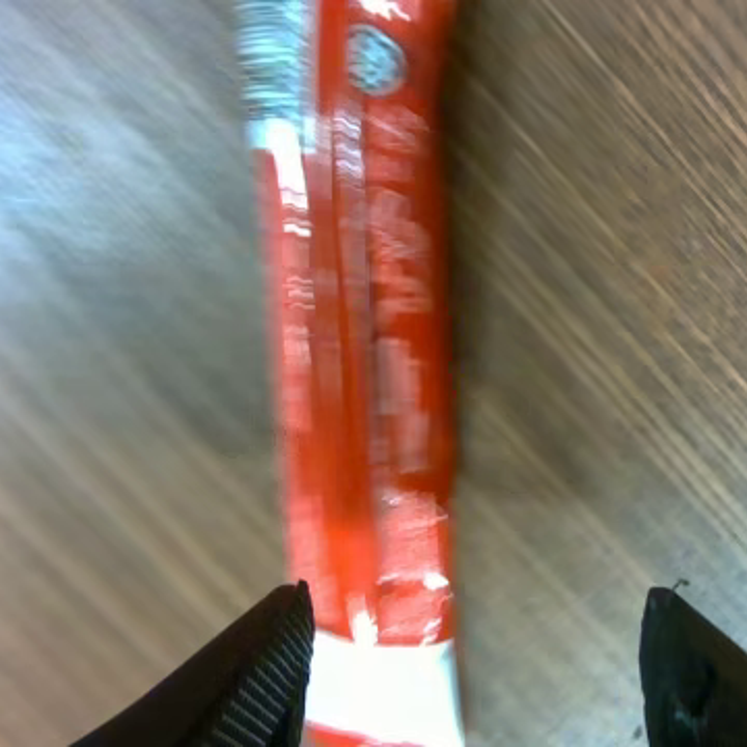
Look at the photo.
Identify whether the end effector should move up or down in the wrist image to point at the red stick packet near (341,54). Up from the camera's view.
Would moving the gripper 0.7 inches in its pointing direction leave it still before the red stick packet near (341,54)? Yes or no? Yes.
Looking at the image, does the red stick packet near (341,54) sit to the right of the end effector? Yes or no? No.
